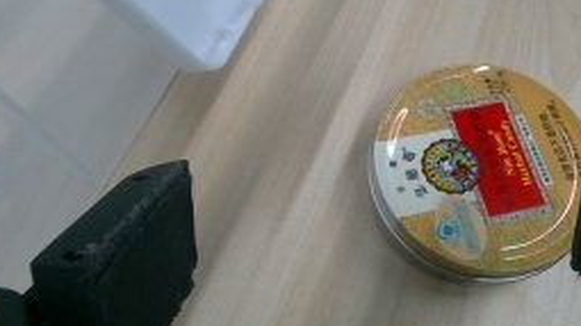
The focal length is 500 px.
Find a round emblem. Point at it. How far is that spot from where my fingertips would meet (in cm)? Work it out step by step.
Where the fingertips would meet: at (386, 185), depth ≈ 11.2 cm
Round emblem: at (449, 163), depth ≈ 15.0 cm
Forward = object depth - fingertip depth = 15.0 - 11.2 = 3.8 cm
Right of the fingertips ≈ 2.3 cm
Down from the fingertips ≈ -0.5 cm
Total distance = √(forward² + right² + down²) = √(3.8² + 2.3² + (-0.5)²) = 4.5 cm
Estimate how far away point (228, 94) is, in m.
0.185
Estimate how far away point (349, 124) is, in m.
0.182
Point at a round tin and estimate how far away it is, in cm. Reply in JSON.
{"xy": [481, 147], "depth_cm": 15.2}
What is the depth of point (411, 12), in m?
0.204
